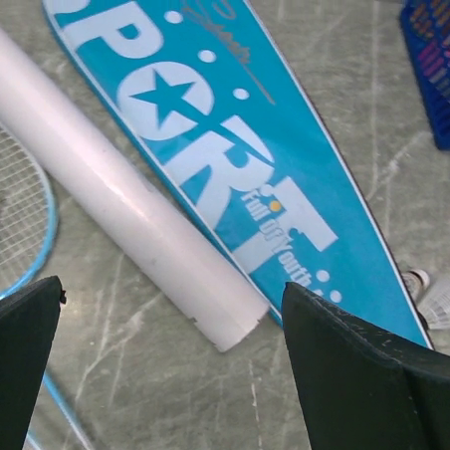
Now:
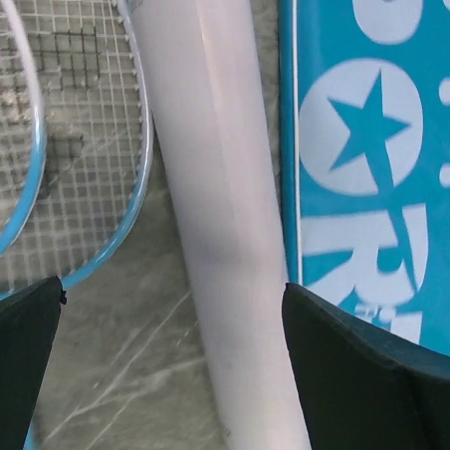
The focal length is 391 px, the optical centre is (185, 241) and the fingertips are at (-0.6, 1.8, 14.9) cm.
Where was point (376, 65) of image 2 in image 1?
[149, 67]
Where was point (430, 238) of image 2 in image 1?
[254, 130]
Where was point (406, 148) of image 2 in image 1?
[200, 94]
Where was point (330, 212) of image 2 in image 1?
[176, 151]
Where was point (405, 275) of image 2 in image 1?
[257, 159]
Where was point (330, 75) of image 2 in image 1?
[122, 86]
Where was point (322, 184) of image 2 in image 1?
[160, 139]
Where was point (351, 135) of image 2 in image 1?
[158, 105]
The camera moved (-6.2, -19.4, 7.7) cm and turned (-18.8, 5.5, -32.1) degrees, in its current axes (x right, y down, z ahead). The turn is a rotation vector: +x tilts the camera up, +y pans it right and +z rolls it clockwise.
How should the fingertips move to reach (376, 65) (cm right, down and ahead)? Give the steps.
Match in image 1: (149, 67)
Lens distortion: small
Corrected for the turn = (149, 67) rotated by (18.8, -5.5, 32.1) degrees = (263, -115)
Parallax in y = -115 - 65 = -180 px
Pixels from centre = -115 - 241 = -356 px
Depth = (focal length × move down - pixels from centre × move ahead) / parallax = (391 × (-19.4) - (-356) × 7.7) / (-180) = (-7585.4 - (-2741.2)) / (-180) = -4844.2 / (-180) = 26.9 cm
Right of the camera ≈ 13.3 cm
Down from the camera ≈ -12.3 cm
From the fingertips = (right, down, depth) - fingertips = (13.3, -12.3, 26.9) - (-0.6, 1.8, 14.9) = (13.9, -14.1, 12.0) cm
Would closing now pinch that exact spot? no
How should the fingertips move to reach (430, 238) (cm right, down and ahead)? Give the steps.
Match in image 1: (254, 130)
Lens distortion: small
Corrected for the turn = (254, 130) rotated by (18.8, -5.5, 32.1) degrees = (316, 37)
Parallax in y = 37 - 238 = -201 px
Pixels from centre = 37 - 241 = -204 px
Depth = (focal length × move down - pixels from centre × move ahead) / parallax = (391 × (-19.4) - (-204) × 7.7) / (-201) = (-7585.4 - (-1570.8)) / (-201) = -6014.6 / (-201) = 29.9 cm
Right of the camera ≈ 18.9 cm
Down from the camera ≈ -0.2 cm
From the fingertips = (right, down, depth) - fingertips = (18.9, -0.2, 29.9) - (-0.6, 1.8, 14.9) = (19.5, -2.0, 15.0) cm
Would closing now pinch that exact spot? no
